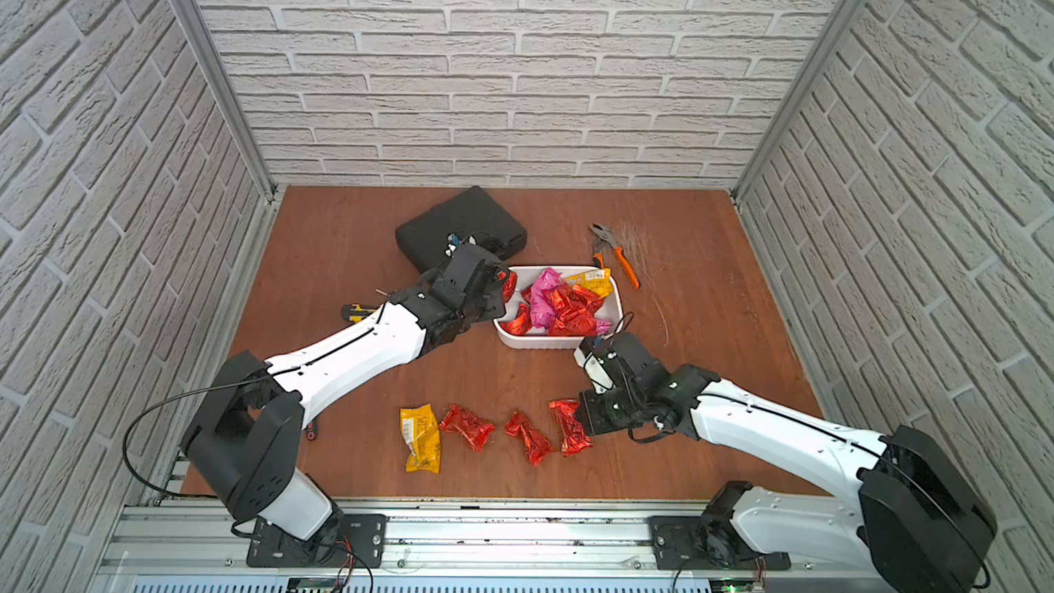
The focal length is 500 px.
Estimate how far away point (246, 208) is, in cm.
118.2
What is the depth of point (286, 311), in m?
1.017
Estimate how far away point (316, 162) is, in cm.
121.3
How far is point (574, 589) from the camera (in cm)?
72.0
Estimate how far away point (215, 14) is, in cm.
93.3
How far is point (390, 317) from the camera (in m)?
0.582
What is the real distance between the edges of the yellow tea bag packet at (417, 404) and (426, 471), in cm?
10.5
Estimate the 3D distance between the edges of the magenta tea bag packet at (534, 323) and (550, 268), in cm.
11.4
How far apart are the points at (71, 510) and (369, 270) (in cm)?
59.3
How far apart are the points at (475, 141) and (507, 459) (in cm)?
68.4
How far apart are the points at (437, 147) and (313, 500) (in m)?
0.787
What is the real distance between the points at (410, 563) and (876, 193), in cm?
97.0
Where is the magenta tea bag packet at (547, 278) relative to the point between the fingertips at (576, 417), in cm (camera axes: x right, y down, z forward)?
-3.2, -22.6, 13.3
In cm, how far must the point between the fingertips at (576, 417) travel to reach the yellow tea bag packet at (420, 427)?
26.4
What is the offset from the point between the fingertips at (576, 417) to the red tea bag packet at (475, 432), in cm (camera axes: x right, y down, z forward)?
-17.2, 1.6, -2.2
